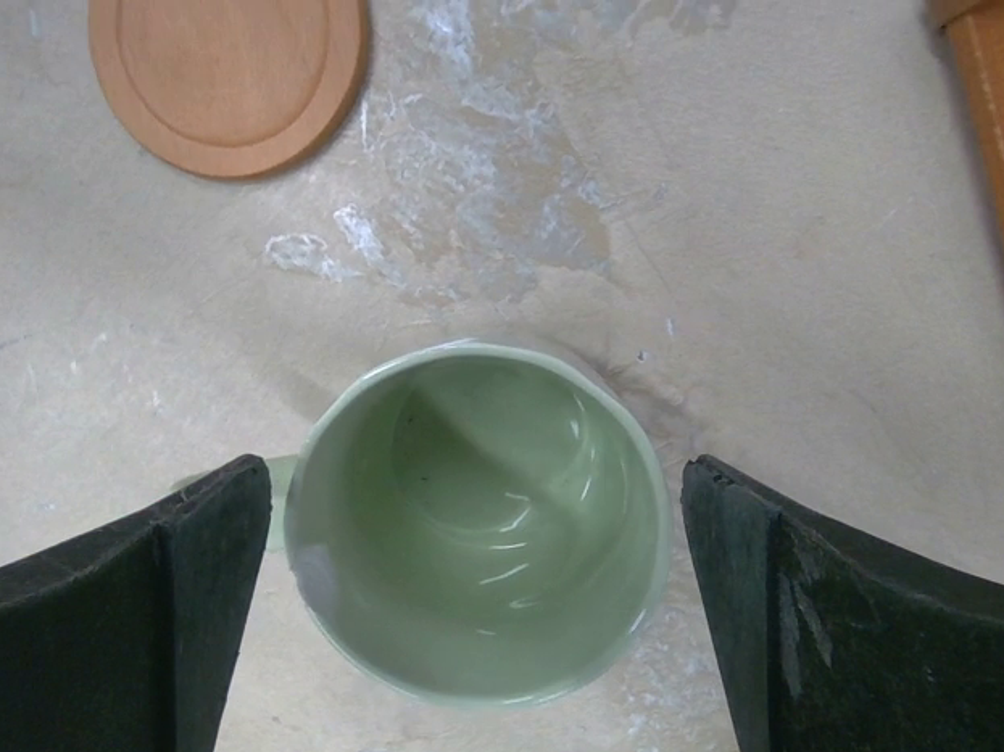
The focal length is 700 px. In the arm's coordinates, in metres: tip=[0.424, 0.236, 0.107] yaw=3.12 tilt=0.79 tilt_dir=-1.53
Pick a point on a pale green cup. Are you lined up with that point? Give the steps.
Pale green cup: at (477, 506)
Where the gripper would land, going straight down: (491, 428)
Offset right in the picture ≈ -0.005 m
Offset up in the picture ≈ -0.023 m
Picture right, in the arm's axes = (cos(yaw), sin(yaw)) = (cos(3.12), sin(3.12)) = (-1.000, 0.022)
Picture up, in the arm's axes = (-sin(yaw), cos(yaw)) = (-0.022, -1.000)
Move = offset right * picture right + offset up * picture up = -0.005 * (-1.000, 0.022) + (-0.023) * (-0.022, -1.000) = (0.006, 0.023) m
Goal = tip + move = (0.424, 0.236) + (0.006, 0.023) = (0.430, 0.259) m
Length of the move = sqrt(0.006^2 + 0.023^2) = 0.024 m
Lined up (within 0.02 m)? 0.024 >= 0.02, so no
